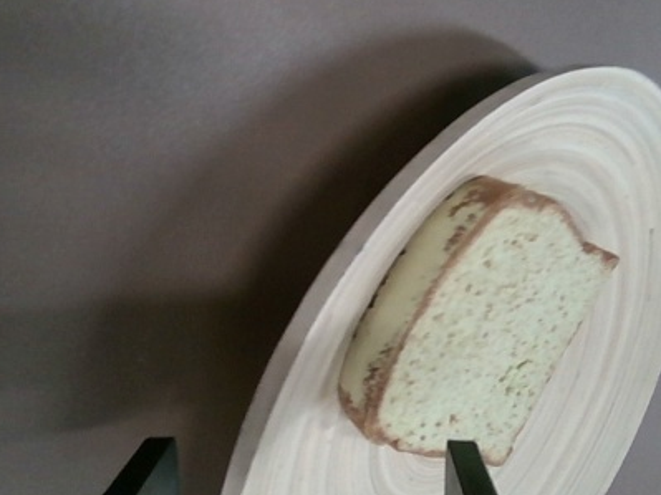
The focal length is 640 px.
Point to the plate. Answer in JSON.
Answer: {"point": [593, 176]}
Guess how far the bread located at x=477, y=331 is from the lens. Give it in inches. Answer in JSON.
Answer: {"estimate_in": 9.3}
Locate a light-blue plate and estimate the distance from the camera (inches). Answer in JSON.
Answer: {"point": null, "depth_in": null}
